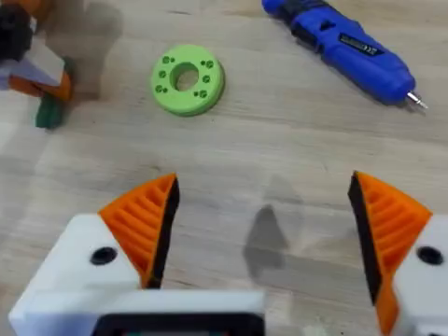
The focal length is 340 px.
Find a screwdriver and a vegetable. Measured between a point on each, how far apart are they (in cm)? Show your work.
Screwdriver: at (343, 49), depth ≈ 36.9 cm
Vegetable: at (49, 114), depth ≈ 43.4 cm
Gap in the image plane ≈ 36.3 cm
Depth gap = 43.4 - 36.9 = 6.5 cm
Distance = sqrt(gap in the image plane^2 + depth gap^2) = sqrt(36.3^2 + 6.5^2) = 36.9 cm
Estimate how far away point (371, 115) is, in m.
0.39
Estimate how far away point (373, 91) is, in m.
0.37
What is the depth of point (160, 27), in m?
0.46
